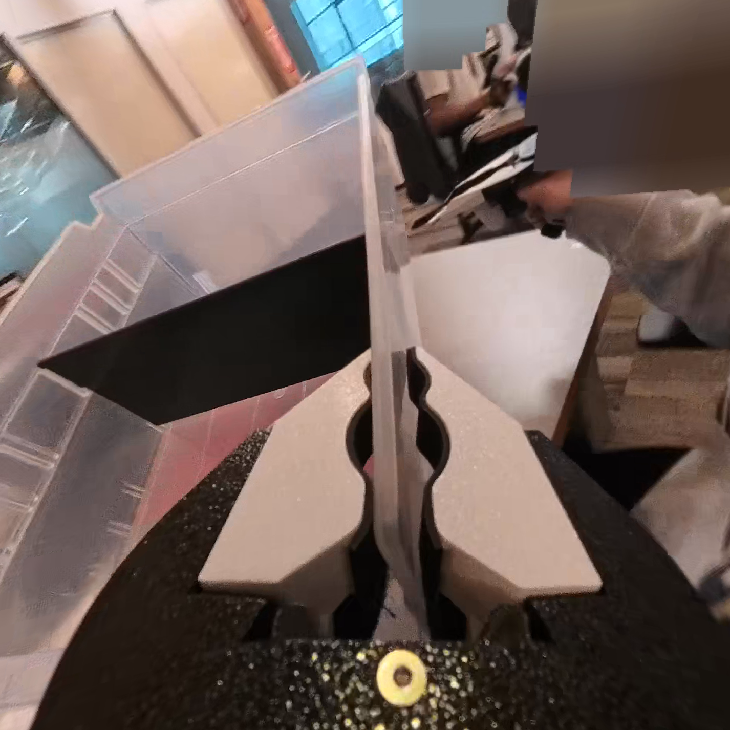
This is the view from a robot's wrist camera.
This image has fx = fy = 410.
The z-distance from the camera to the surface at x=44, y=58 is 3.597 meters.
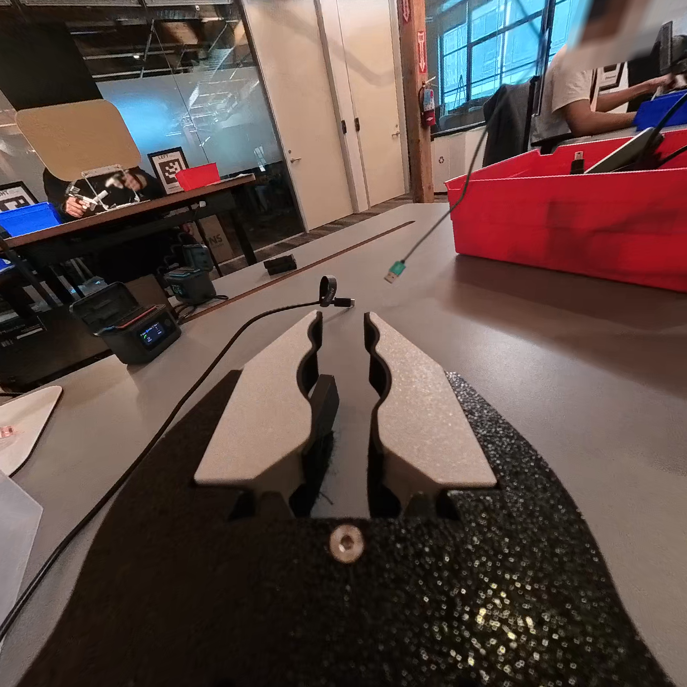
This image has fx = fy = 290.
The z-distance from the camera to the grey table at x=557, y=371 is 0.216 meters.
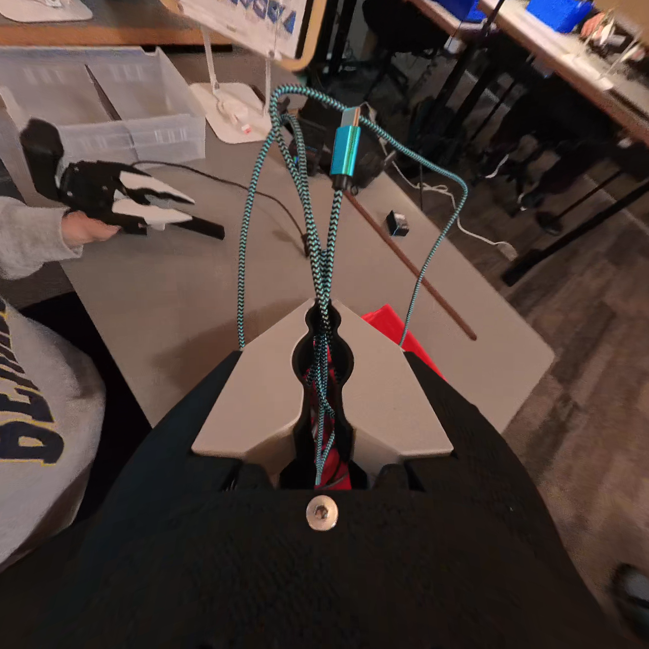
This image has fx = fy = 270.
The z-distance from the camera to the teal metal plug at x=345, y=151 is 0.116 meters.
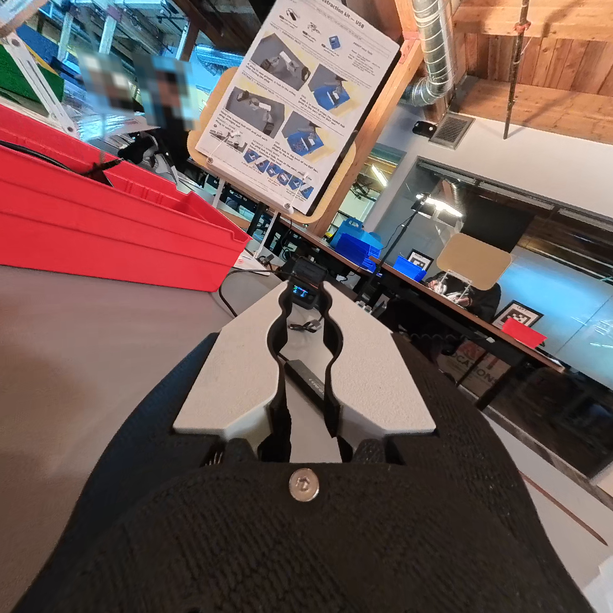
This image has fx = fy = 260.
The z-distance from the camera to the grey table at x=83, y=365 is 0.186 meters.
